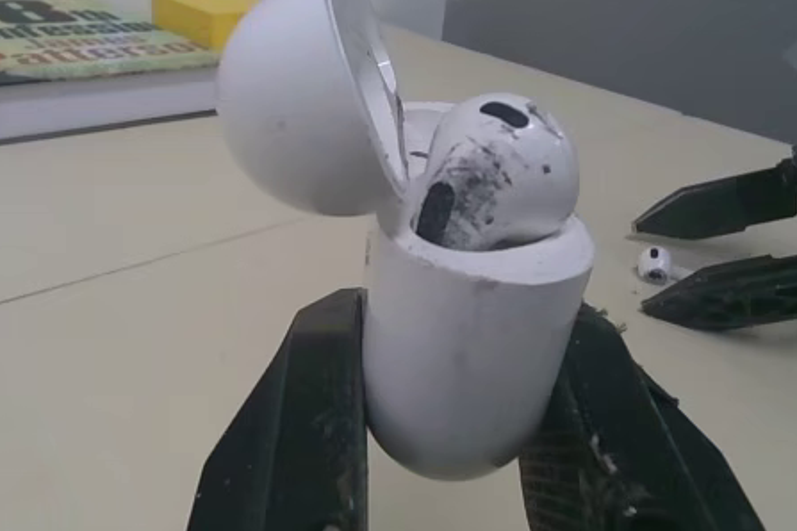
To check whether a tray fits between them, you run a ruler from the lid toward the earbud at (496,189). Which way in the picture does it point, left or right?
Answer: right
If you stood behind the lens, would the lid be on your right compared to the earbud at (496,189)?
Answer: no
